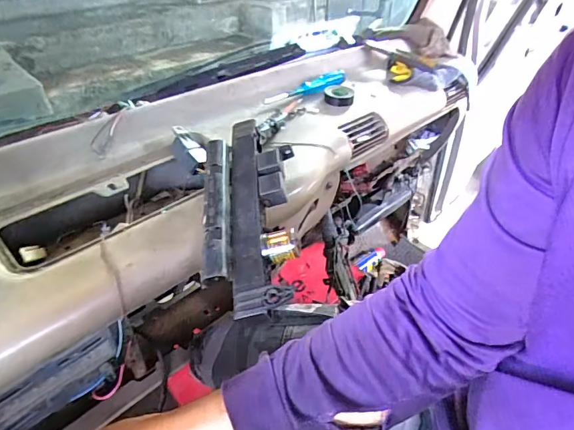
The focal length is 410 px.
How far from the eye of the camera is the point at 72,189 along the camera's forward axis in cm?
52.3

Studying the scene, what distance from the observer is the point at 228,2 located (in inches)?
89.51

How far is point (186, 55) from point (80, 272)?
1.875 meters

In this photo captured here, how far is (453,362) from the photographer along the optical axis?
325 mm

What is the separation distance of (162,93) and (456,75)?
1569 millimetres

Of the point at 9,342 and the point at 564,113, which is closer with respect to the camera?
the point at 564,113

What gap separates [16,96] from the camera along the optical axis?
153.7 cm

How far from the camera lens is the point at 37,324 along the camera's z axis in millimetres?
372

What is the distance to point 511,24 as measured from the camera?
138.4cm

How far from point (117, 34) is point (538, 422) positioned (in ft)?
7.217

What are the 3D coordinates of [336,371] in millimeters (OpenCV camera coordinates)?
(41, 129, 337)

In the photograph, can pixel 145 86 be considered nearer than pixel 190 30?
Yes

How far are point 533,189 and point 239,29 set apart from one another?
252.8cm

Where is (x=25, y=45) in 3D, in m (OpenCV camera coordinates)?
(-1.064, -0.695, 1.762)

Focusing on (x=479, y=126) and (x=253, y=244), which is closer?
(x=253, y=244)

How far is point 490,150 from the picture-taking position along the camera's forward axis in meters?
1.654

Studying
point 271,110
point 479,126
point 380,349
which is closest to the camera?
point 380,349

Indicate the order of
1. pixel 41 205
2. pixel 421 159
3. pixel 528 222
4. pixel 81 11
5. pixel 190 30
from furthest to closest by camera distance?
pixel 190 30
pixel 81 11
pixel 421 159
pixel 41 205
pixel 528 222

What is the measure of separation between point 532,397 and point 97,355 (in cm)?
42.2

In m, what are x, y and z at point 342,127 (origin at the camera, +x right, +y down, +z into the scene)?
(0.093, -0.146, 0.676)

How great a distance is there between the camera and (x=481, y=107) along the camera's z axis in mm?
1480

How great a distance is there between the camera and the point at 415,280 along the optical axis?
1.141 feet

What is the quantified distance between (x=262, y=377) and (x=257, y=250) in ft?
0.418
